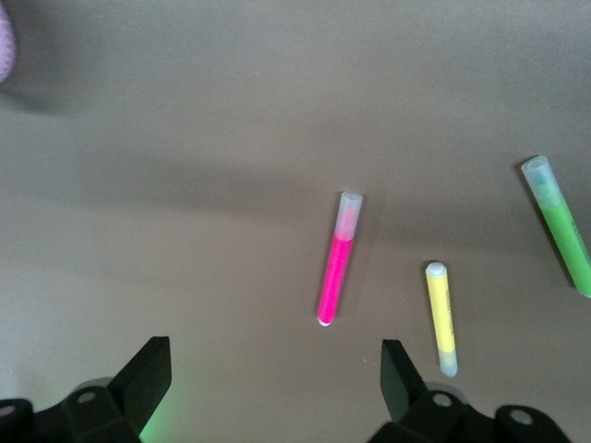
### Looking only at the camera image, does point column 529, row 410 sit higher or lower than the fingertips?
lower

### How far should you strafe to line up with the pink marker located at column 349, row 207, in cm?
4.8 cm right

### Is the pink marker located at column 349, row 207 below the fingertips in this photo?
no

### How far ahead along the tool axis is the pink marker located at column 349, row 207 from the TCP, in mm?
108 mm

